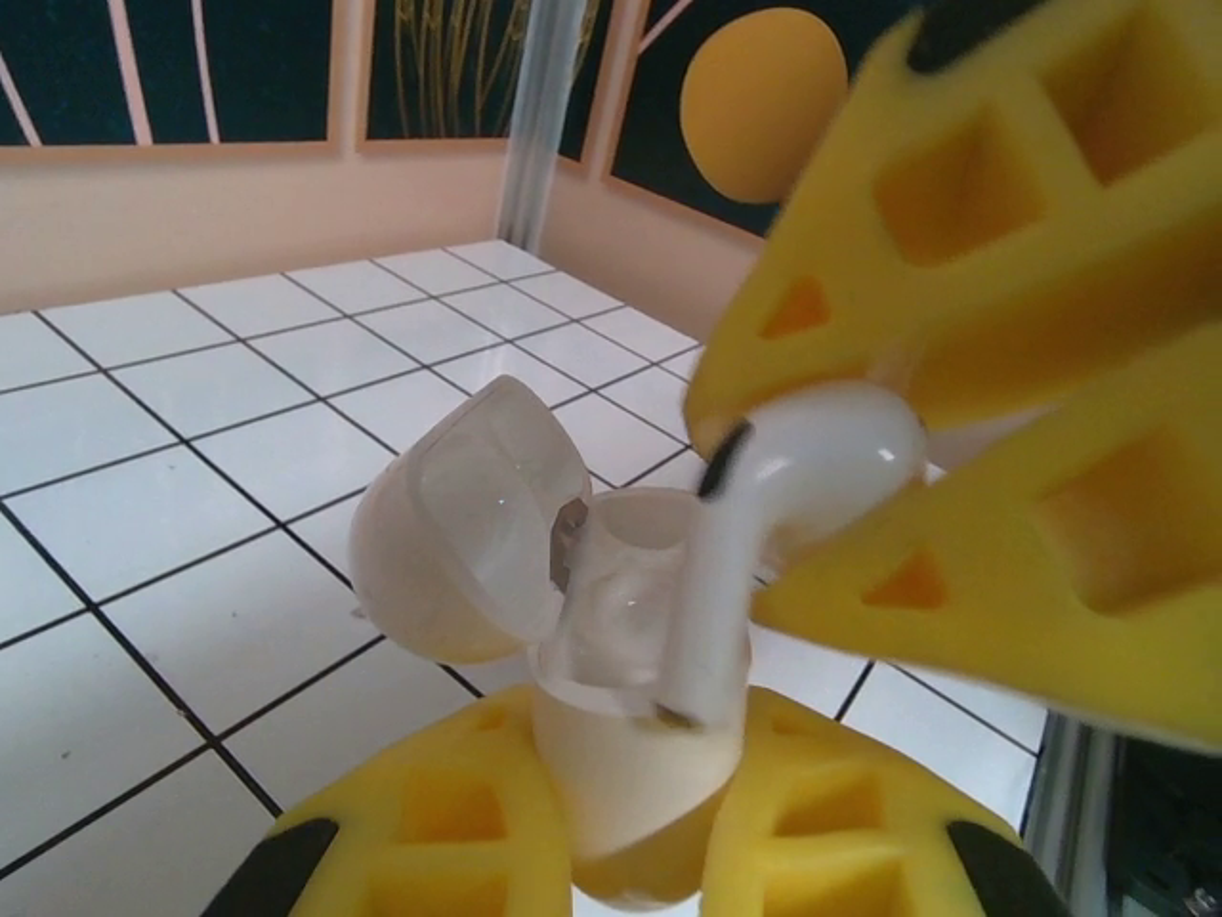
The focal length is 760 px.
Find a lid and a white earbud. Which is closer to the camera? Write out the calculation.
Lid: pixel (499, 478), depth ≈ 8.2 cm
White earbud: pixel (833, 449), depth ≈ 6.1 cm
Depths: 6.1 < 8.2
Closer: white earbud
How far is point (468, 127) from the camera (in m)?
0.817
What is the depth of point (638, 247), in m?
0.870
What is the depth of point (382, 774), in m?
0.069
